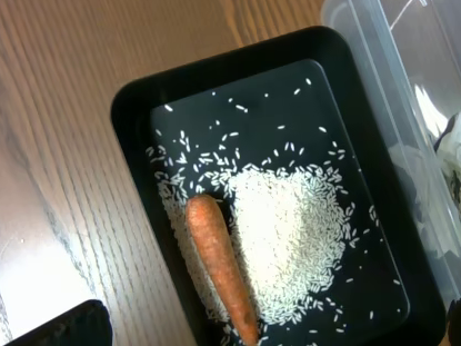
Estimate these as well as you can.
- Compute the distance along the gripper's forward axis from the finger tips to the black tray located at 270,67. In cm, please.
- 24.9 centimetres more.
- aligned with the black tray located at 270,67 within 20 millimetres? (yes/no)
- no
